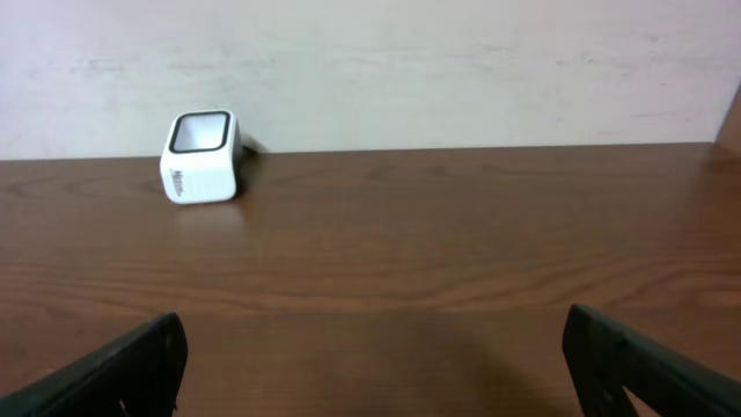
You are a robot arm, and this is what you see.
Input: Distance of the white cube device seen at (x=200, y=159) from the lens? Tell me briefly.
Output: Maybe 17.5 inches.
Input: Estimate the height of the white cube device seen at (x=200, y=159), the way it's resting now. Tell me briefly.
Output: It stands 3.3 inches high.
